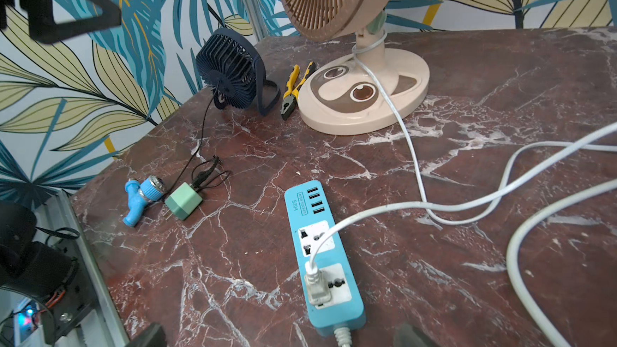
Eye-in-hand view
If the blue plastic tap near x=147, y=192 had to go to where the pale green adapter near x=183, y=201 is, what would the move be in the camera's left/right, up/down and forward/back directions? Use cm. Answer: 8 right, 1 down and 4 back
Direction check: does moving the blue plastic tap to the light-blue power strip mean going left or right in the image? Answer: right
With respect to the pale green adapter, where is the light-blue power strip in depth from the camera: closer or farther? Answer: closer
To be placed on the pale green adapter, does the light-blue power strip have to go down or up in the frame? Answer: up
